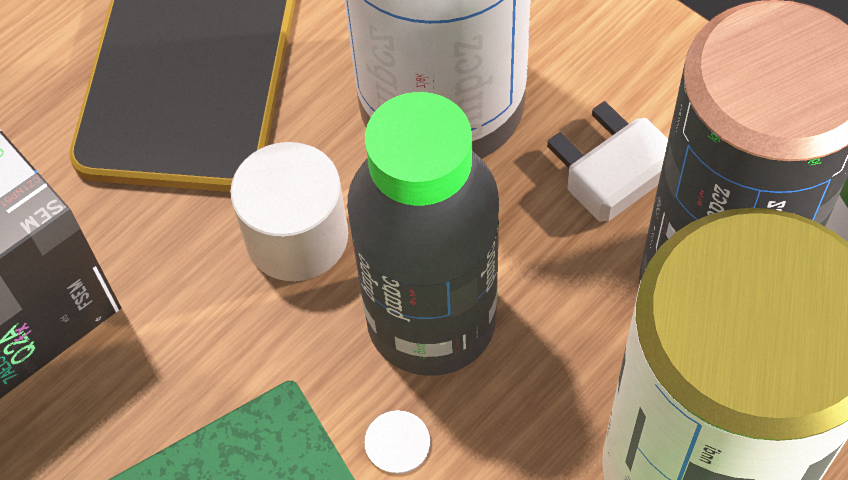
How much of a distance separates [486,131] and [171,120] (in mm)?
120

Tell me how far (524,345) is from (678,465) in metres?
0.115

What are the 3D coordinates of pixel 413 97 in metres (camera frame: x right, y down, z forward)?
(-0.003, -0.041, 0.397)

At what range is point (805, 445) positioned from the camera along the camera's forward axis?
34.9 centimetres

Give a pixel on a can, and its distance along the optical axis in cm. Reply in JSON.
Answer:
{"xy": [757, 119], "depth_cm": 36.9}

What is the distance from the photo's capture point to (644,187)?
505 millimetres

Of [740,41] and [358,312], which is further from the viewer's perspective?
[358,312]

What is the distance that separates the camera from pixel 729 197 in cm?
39.1

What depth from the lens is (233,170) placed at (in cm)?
51.6

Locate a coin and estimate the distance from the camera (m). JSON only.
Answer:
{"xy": [397, 442], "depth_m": 0.469}

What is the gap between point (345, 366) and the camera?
1.591ft

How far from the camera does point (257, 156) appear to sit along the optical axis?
48.6 cm

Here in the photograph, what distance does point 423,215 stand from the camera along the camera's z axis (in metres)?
0.399

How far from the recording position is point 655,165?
0.502 metres

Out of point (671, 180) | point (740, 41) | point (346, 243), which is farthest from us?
point (346, 243)

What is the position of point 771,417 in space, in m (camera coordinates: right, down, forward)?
(0.085, 0.044, 0.341)

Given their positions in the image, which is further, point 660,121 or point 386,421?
point 660,121

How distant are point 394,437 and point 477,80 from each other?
0.410ft

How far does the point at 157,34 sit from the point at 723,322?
0.284 m
